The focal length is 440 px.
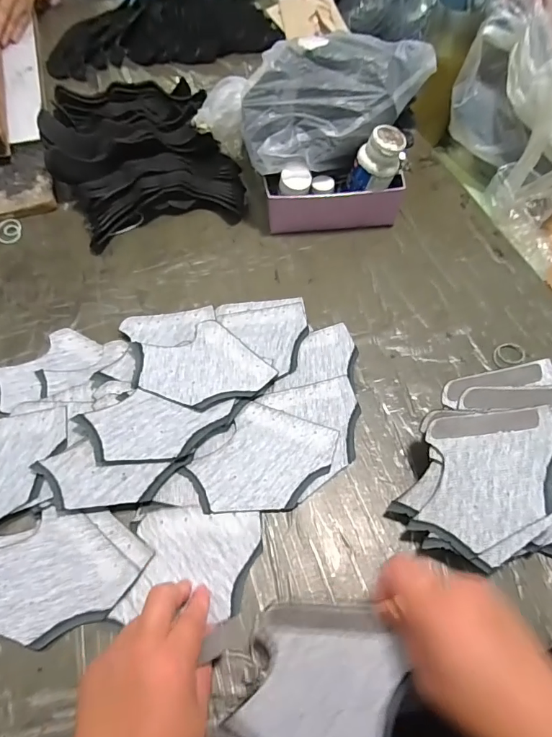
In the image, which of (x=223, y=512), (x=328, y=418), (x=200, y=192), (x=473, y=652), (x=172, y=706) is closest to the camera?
(x=473, y=652)

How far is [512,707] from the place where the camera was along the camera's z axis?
0.242 m

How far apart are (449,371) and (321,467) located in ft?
0.585

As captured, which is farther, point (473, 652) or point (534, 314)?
point (534, 314)

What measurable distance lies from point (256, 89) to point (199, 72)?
1.096 feet

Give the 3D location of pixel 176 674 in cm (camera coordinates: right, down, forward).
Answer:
(-6.4, 19.8, 28.7)

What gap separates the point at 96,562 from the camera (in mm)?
370

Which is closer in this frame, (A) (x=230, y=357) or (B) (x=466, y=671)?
(B) (x=466, y=671)

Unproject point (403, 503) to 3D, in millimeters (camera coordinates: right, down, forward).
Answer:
(111, 117, 384)

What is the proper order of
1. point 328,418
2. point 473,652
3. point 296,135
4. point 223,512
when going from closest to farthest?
1. point 473,652
2. point 223,512
3. point 328,418
4. point 296,135

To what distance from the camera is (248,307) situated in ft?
1.684

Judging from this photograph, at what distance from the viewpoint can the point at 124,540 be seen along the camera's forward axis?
382mm

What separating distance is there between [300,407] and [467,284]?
26.0cm

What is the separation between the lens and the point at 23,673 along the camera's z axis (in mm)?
334

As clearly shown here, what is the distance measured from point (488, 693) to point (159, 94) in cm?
76.1

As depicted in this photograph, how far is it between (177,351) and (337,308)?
0.191m

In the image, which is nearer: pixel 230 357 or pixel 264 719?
pixel 264 719

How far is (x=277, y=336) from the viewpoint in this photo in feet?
1.602

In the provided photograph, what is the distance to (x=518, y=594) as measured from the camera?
1.189 ft

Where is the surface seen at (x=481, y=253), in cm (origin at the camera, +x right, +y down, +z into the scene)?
(25.4, -14.3, 55.1)

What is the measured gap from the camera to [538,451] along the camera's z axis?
37.0 cm

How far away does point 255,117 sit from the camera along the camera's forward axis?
0.504 meters

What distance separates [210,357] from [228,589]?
22.1 centimetres
